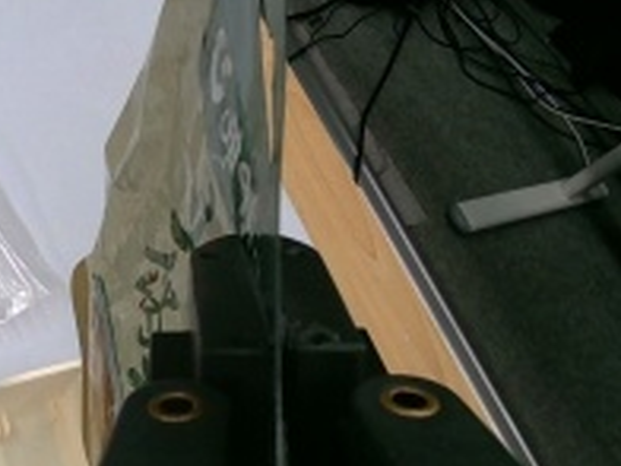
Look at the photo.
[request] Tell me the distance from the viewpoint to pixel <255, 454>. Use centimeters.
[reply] 7.7 cm
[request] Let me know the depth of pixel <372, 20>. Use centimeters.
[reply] 178.5 cm
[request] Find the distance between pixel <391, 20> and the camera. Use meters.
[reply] 1.824 m
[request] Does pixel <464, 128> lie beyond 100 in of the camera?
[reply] no
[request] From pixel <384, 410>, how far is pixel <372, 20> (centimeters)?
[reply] 180.6 cm
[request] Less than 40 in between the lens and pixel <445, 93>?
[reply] no
